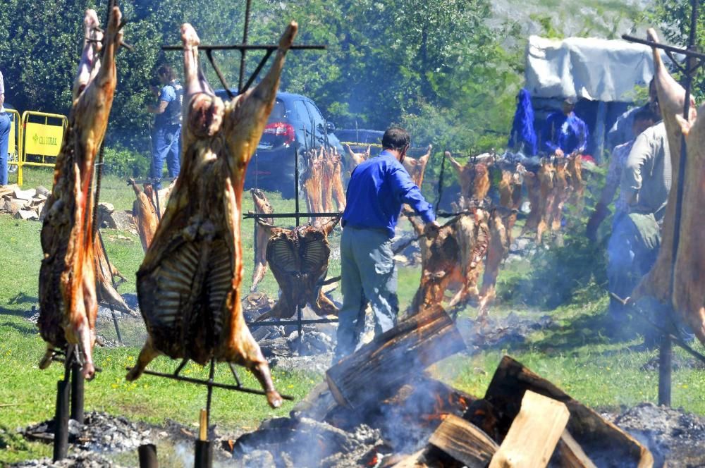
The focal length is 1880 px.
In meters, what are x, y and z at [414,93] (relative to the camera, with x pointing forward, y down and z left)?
(49.66, -3.71, -1.63)

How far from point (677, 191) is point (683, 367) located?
633 centimetres

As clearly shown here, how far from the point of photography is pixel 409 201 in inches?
623

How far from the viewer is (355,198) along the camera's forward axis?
16.2 m

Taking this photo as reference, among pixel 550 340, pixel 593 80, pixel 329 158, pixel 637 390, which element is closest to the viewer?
pixel 637 390

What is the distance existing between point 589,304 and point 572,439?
41.8 ft

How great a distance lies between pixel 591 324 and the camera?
21.1 metres

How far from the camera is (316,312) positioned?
18906 mm

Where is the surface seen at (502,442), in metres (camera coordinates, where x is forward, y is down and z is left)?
(10.48, 1.16, -0.83)

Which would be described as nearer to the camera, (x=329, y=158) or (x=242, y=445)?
(x=242, y=445)

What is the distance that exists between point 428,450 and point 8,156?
30.1 m

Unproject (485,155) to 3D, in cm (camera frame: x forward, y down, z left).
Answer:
(3584, -150, -253)

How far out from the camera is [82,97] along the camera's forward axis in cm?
987

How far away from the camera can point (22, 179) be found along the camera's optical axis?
3819 centimetres

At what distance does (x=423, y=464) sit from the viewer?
10.00 metres

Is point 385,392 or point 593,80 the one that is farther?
point 593,80

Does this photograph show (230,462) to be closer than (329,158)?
Yes

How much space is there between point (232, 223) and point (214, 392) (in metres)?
7.21

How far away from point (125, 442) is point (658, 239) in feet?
24.1

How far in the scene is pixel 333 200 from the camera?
31.9 metres

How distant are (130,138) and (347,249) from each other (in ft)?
101

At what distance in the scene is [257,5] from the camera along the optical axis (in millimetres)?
67437

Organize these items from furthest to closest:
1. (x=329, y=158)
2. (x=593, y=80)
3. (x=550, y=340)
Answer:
(x=593, y=80) → (x=329, y=158) → (x=550, y=340)
